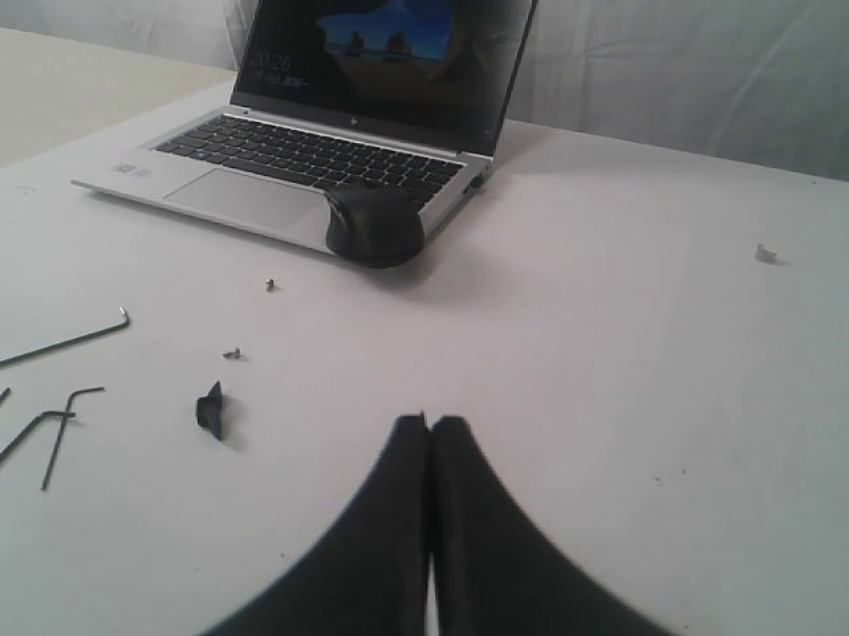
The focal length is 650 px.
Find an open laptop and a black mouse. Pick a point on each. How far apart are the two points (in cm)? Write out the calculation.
Open laptop: pixel (332, 146), depth ≈ 61.8 cm
Black mouse: pixel (374, 224), depth ≈ 44.0 cm
Offset in the image plane ≈ 10.6 cm
Depth offset = 61.8 − 44.0 = 17.8 cm
Distance = √(offset in the image plane² + depth offset²) = √(10.6² + 17.8²) = 20.7 cm
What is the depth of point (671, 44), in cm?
72.6
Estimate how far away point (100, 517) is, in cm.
29.2
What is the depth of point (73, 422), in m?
0.338
